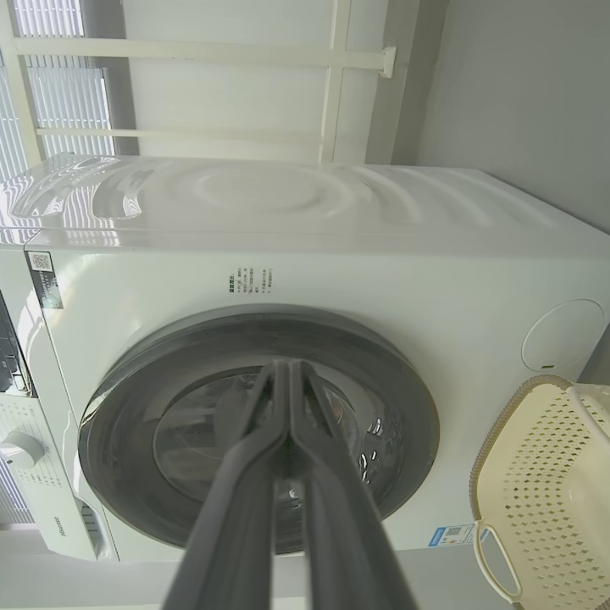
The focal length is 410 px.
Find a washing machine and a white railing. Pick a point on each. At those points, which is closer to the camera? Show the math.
Washing machine: at (136, 274), depth ≈ 42.5 cm
White railing: at (332, 58), depth ≈ 102.0 cm
Comparison: 42.5 < 102.0
Answer: washing machine
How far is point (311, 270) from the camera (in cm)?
43.4
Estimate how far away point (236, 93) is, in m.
1.094
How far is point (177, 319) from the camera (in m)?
0.456
